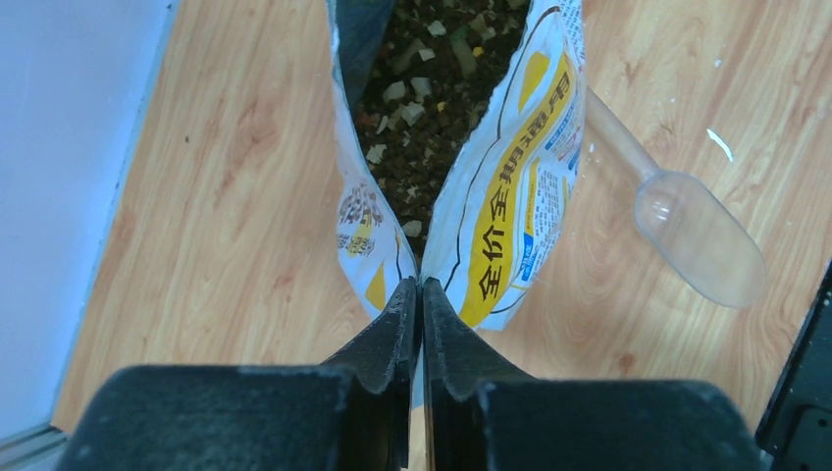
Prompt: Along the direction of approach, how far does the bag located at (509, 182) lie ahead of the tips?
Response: 0.056 m ahead.

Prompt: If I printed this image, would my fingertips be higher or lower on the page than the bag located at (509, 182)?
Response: In the image, the fingertips appear lower than the bag located at (509, 182).

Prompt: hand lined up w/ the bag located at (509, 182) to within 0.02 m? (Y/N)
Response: N

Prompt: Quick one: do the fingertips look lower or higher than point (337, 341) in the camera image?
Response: The fingertips are higher in the camera image.

